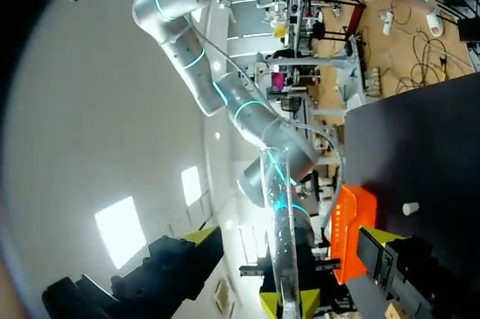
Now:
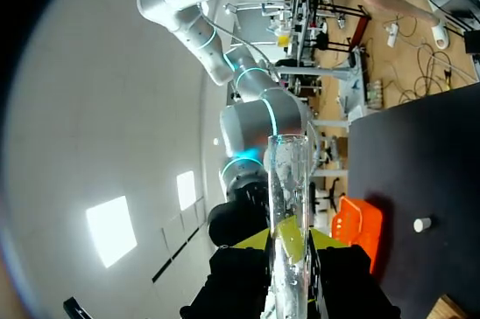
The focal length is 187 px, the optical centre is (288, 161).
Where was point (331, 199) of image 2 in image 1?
[334, 186]
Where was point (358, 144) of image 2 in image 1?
[354, 134]
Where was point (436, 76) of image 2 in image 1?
[432, 63]
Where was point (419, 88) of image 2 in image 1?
[415, 75]
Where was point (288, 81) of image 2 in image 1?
[287, 71]
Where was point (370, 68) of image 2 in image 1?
[367, 56]
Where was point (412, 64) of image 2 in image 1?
[407, 51]
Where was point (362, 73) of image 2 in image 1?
[359, 62]
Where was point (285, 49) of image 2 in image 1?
[282, 39]
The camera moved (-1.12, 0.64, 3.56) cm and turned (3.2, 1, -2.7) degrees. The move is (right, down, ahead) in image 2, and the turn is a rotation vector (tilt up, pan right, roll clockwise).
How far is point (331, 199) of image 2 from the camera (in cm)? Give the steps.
In image 1: (334, 186)
Lens distortion: small
With the camera's turn undone = (334, 186) rotated by (-3.2, -1, 2.7) degrees = (329, 199)
Disparity in x = 329 - 331 = -2 px, too small to triangulate
Depth by eye ≈ 306.0 cm
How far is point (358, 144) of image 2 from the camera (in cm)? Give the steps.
In image 1: (354, 134)
Lens distortion: small
With the camera's turn undone = (354, 134) rotated by (-3.2, -1, 2.7) degrees = (351, 148)
Disparity in x = 351 - 358 = -7 px, too small to triangulate
Depth by eye ≈ 55.8 cm
